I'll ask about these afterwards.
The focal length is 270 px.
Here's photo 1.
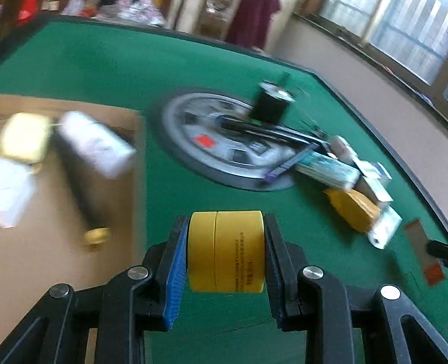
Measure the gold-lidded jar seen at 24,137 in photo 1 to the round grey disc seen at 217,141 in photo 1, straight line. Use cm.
22.9
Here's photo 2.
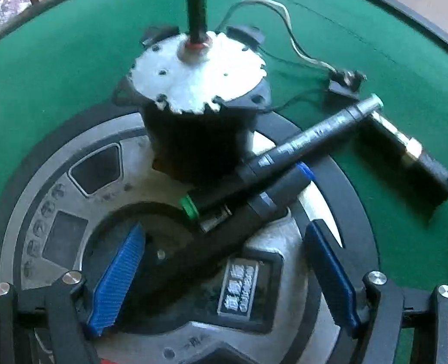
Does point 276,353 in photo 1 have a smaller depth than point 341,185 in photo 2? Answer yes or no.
no
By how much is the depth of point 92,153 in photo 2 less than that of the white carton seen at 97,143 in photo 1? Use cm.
6.3
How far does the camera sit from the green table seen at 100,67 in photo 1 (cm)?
37.6
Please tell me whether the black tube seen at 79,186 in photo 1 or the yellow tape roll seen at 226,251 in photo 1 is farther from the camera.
black tube
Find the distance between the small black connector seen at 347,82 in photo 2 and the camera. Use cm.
16.3
